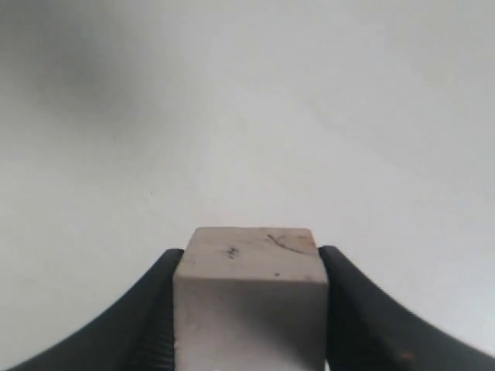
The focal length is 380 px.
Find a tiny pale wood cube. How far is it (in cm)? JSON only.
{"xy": [251, 285], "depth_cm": 10.2}
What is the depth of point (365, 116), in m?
0.191
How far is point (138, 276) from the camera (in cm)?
20.3
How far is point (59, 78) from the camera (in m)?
0.182
